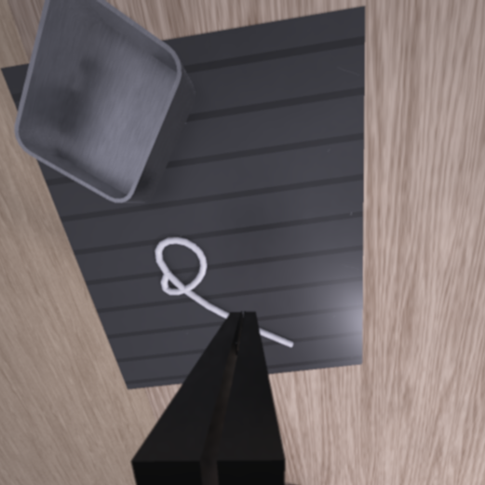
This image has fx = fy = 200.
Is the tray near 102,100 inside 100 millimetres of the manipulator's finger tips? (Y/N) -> N.
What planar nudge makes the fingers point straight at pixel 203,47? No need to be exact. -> 40 millimetres left, then 208 millimetres up.
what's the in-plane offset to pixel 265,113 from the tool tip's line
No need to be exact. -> 17 millimetres right, then 157 millimetres up.
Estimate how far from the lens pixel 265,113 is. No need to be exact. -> About 192 millimetres.
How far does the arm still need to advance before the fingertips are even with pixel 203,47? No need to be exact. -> About 106 millimetres.
